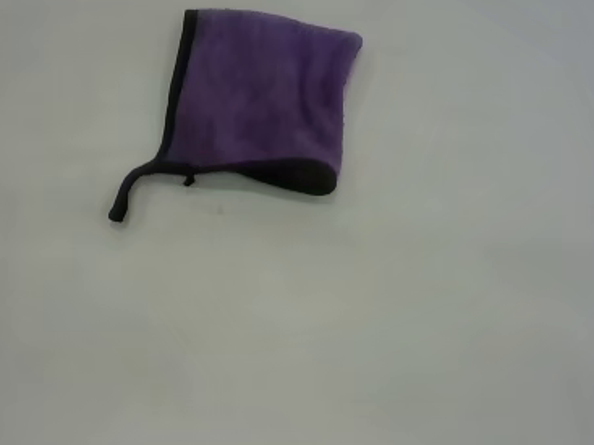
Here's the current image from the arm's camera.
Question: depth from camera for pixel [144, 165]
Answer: Looks like 56.2 cm.

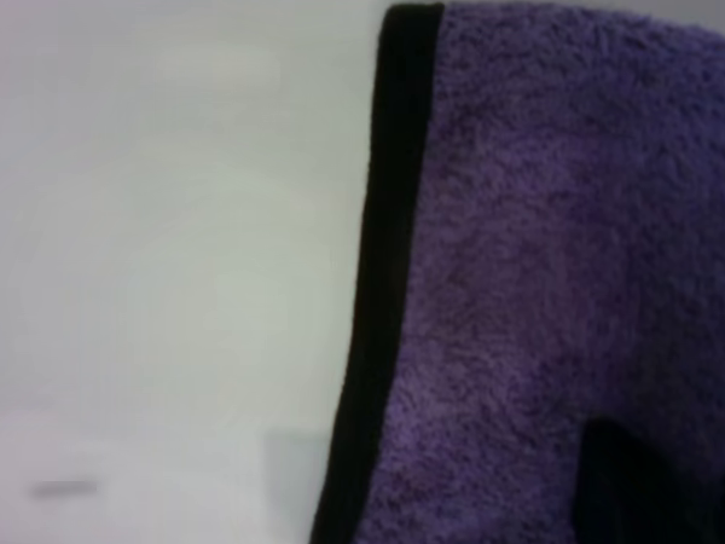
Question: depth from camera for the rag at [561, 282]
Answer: Looks like 12.1 cm.

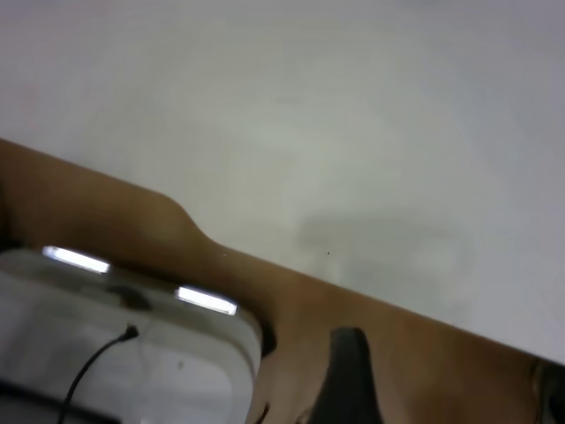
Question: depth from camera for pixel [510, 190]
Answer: Looks like 46.6 cm.

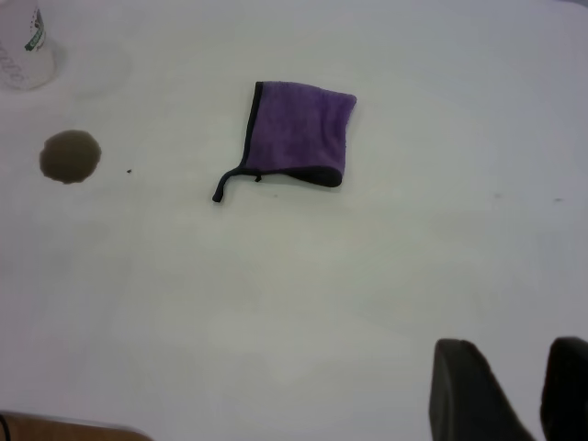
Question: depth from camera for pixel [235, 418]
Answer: Looks like 45.3 cm.

